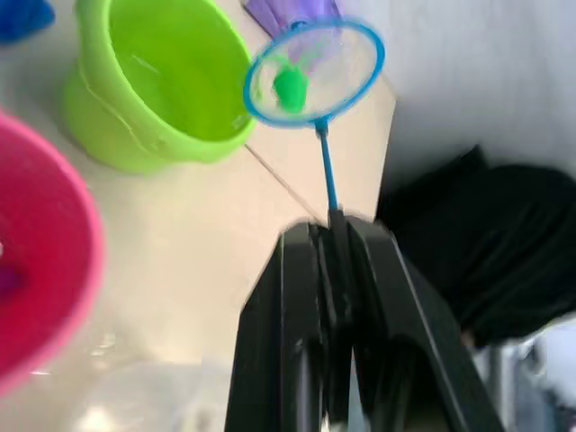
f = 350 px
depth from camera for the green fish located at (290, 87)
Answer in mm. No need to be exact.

183

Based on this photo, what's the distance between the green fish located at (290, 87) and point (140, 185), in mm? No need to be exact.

143

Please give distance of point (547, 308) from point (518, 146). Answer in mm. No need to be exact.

389

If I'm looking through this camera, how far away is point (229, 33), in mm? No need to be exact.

246

